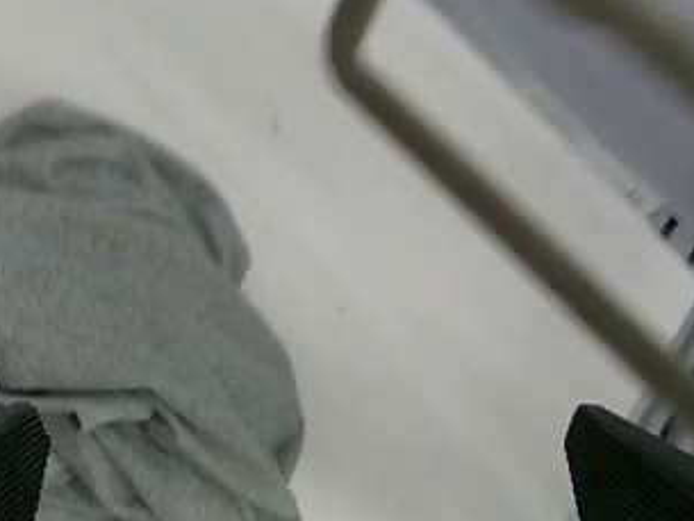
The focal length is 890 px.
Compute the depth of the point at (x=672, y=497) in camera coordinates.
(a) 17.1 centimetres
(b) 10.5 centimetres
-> b
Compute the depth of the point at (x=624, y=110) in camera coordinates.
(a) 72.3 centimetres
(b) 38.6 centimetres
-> a
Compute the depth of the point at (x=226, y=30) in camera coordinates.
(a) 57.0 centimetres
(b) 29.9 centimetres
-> a
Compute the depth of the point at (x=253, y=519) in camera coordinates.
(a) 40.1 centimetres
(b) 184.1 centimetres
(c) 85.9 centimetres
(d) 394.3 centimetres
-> a
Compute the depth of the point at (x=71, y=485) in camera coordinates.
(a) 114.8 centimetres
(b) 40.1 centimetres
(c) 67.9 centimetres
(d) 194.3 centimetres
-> b
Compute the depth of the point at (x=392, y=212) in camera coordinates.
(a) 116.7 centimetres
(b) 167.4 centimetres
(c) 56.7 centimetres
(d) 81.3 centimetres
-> c
